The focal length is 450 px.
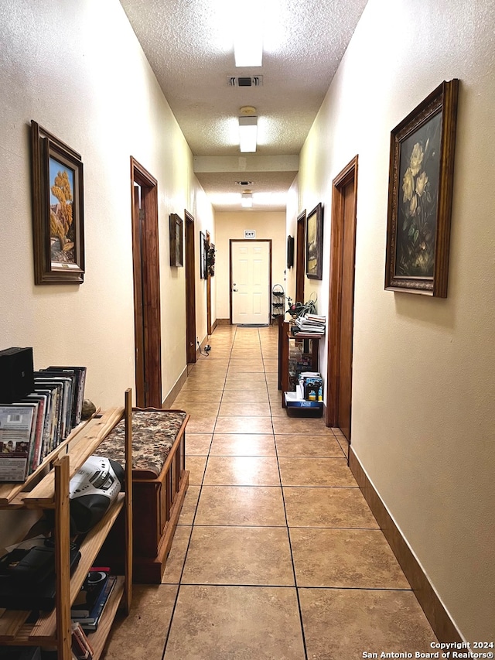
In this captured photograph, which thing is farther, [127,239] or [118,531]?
[127,239]

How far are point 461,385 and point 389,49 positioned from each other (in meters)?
1.71

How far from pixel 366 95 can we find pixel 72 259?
1.92 metres

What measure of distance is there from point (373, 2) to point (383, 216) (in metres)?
1.20

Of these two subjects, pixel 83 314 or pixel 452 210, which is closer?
pixel 452 210

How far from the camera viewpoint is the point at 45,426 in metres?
1.15

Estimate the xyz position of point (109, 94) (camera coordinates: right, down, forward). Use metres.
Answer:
(-0.74, -1.27, 2.40)

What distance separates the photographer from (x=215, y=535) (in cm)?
221

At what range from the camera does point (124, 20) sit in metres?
2.68

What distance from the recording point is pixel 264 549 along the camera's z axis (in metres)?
2.09

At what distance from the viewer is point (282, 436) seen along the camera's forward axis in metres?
3.57

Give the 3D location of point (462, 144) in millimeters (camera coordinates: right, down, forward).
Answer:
(681, -589, 1417)

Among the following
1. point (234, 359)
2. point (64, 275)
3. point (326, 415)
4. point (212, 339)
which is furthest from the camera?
point (212, 339)

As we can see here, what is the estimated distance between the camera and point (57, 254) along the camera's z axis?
68.6 inches

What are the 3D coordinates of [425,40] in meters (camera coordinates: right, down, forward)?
(0.68, -1.11, 1.72)

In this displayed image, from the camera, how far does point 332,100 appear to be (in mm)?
3695

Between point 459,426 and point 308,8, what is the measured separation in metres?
2.57

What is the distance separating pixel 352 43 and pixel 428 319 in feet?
7.41

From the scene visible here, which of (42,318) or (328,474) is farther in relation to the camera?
(328,474)

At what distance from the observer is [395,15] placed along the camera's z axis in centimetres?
208

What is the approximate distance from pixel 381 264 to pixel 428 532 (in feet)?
4.23

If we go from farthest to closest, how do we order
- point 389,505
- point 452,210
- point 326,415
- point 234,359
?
1. point 234,359
2. point 326,415
3. point 389,505
4. point 452,210

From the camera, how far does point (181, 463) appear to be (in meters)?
2.57
